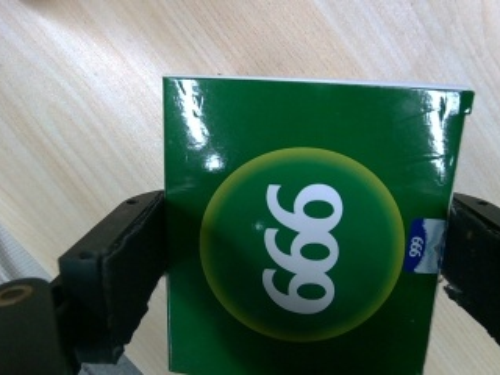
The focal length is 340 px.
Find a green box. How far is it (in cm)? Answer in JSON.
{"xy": [310, 163], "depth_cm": 8.4}
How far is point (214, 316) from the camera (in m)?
0.095
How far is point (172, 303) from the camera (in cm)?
9.6
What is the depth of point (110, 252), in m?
0.066
